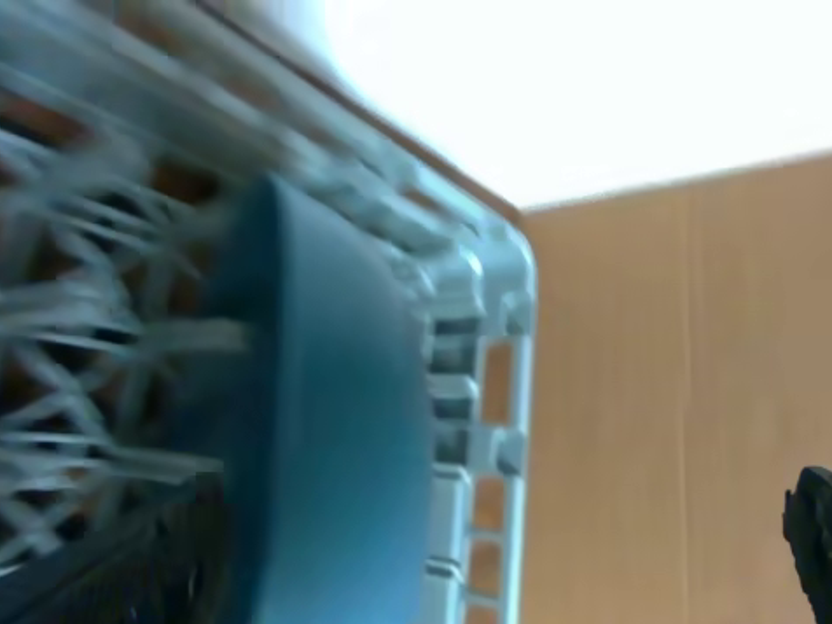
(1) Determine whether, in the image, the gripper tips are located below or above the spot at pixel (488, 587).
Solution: above
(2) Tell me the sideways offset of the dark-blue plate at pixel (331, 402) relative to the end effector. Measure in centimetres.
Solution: left: 3.5
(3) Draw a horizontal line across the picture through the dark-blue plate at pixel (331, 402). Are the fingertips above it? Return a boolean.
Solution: false
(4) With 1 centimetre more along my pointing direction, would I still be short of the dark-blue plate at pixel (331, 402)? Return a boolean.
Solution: true
